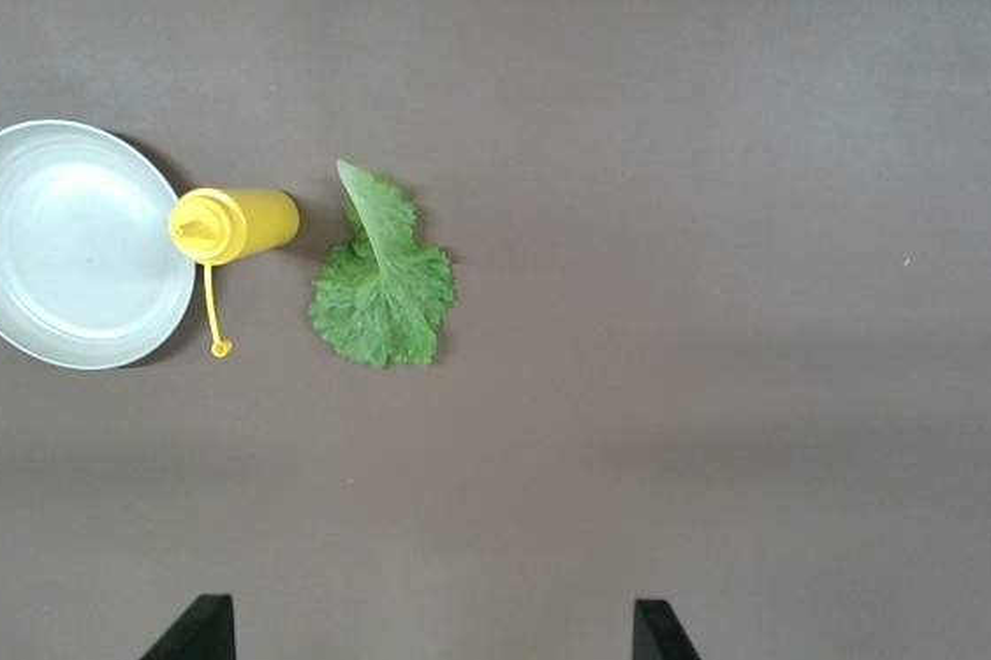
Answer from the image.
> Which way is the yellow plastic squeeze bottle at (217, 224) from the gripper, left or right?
left
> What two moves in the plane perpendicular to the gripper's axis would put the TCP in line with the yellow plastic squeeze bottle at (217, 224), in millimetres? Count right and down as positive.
(-148, -117)
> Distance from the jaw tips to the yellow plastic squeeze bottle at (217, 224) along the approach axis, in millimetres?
263
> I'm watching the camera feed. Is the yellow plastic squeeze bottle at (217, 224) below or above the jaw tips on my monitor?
above
